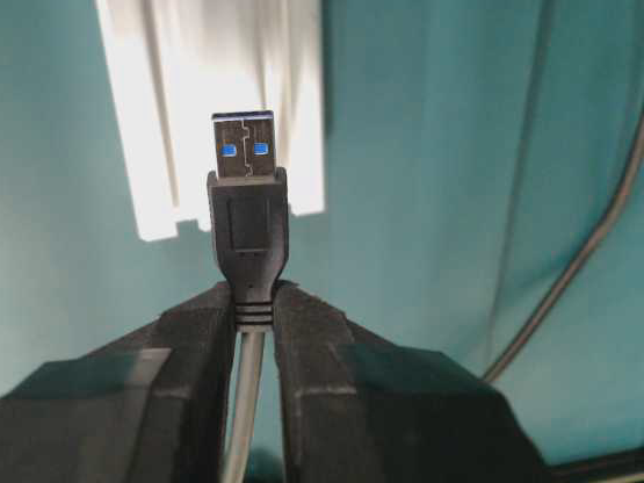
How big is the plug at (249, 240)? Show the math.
Physical size ≈ 4.5 cm
Edges: (243, 113), (254, 330)
Size in the image = √((254 - 243)² + (330 - 113)²) = 217 px
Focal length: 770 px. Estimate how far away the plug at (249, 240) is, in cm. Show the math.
Distance from the camera = focal length × physical size / size in the image = 770 × 4.5 / 217 = 16.0 cm
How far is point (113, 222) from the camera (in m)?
0.253
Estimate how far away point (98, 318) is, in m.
0.275
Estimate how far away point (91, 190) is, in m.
0.245
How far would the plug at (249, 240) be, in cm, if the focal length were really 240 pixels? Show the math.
Distance from the camera = focal length × physical size / size in the image = 240 × 4.5 / 217 = 5.0 cm
